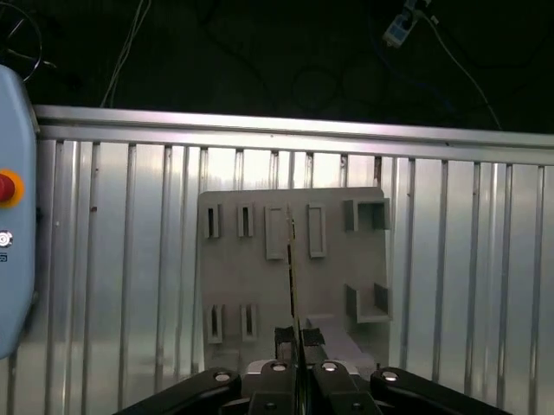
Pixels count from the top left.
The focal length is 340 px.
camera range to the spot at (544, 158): 0.40 metres
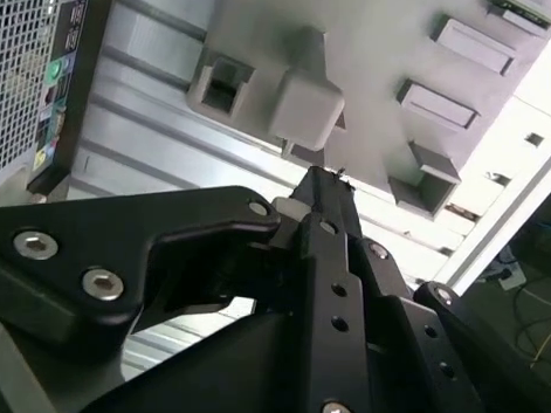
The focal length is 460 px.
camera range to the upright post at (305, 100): 0.20 metres
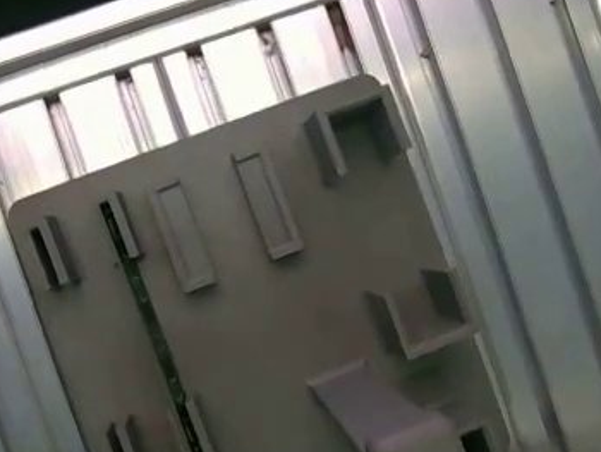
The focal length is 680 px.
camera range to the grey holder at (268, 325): 0.35 metres
